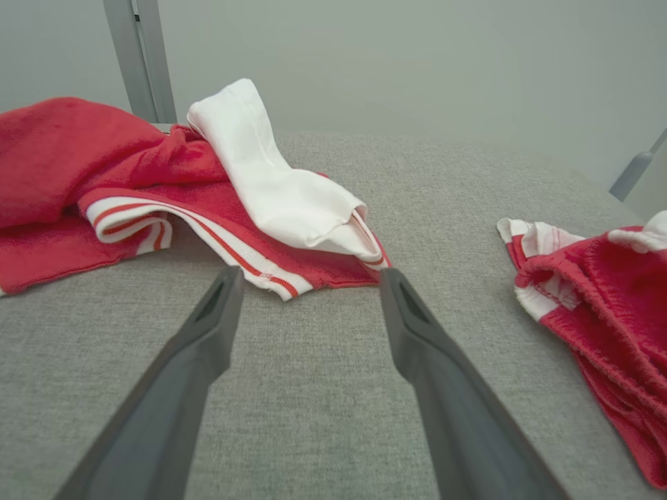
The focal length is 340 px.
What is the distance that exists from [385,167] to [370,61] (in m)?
0.35

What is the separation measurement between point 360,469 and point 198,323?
0.08 meters

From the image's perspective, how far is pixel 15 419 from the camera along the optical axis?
0.11 meters

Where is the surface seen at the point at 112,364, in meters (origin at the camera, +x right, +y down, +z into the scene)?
(-0.090, 0.047, 0.131)

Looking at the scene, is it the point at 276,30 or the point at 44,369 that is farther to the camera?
the point at 276,30

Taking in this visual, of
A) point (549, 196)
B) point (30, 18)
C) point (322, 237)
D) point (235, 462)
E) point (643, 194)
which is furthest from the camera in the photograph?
point (643, 194)

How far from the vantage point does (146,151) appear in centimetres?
16.9

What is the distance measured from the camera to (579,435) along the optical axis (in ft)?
0.46

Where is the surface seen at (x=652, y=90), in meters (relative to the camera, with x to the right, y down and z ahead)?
(0.567, -0.284, 0.641)

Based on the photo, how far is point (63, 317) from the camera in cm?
14.2

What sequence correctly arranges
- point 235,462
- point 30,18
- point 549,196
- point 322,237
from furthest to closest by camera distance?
point 30,18, point 549,196, point 322,237, point 235,462

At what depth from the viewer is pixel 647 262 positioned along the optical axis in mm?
169

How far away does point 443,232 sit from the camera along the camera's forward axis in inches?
8.77

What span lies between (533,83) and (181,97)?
0.59m

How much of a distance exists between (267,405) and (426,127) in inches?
23.64

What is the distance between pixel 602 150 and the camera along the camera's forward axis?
710mm

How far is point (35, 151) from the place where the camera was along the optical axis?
0.464ft

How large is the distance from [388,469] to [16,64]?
2.412 feet

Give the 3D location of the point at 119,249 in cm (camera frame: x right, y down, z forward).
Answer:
(-11.0, 0.0, 16.5)

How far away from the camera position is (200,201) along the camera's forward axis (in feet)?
0.59

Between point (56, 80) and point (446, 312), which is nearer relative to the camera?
point (446, 312)

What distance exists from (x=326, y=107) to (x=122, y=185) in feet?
1.59
